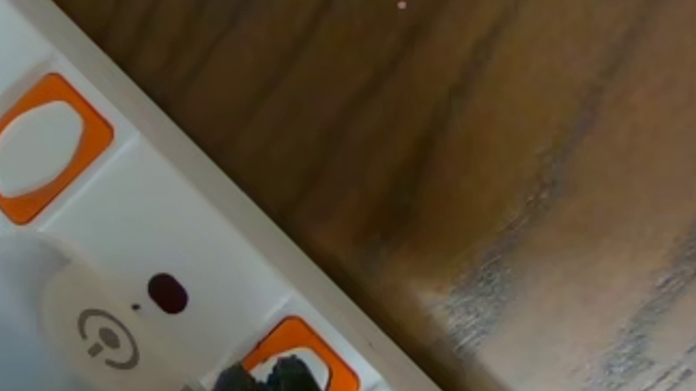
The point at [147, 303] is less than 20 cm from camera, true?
yes
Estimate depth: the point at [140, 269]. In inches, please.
4.1 in
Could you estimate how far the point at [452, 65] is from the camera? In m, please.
0.118 m
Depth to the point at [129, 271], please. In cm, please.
10.5 cm
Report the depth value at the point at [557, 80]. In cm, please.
11.6 cm
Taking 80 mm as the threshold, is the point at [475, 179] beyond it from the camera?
yes
